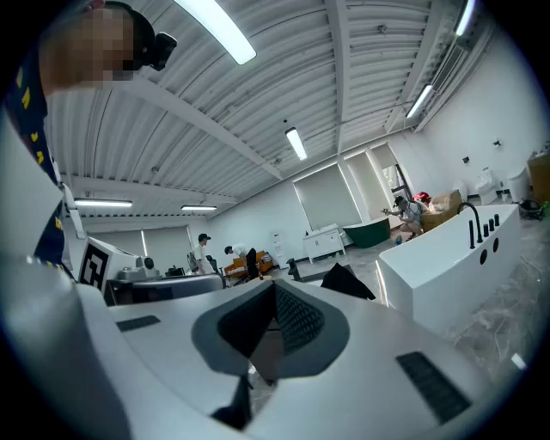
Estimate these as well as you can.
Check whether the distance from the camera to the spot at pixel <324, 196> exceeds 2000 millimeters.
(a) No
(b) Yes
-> (b) Yes
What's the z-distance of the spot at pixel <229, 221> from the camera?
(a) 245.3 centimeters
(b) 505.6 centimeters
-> (b) 505.6 centimeters
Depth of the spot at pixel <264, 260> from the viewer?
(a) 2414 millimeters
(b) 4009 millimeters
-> (b) 4009 millimeters
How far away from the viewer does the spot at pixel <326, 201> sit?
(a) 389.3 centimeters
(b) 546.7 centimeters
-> (a) 389.3 centimeters
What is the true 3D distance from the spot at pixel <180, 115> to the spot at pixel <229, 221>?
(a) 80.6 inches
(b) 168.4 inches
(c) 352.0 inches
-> (b) 168.4 inches
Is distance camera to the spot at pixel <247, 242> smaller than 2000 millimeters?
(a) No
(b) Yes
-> (a) No
